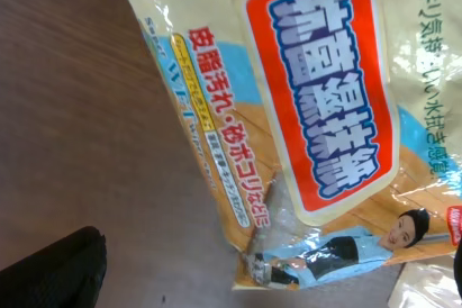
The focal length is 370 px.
sideways offset of the packet at (306, 10) from fingertips: 9 millimeters to the right.
the packet at (306, 10) forward distance from tips along the approach axis: 55 millimeters.
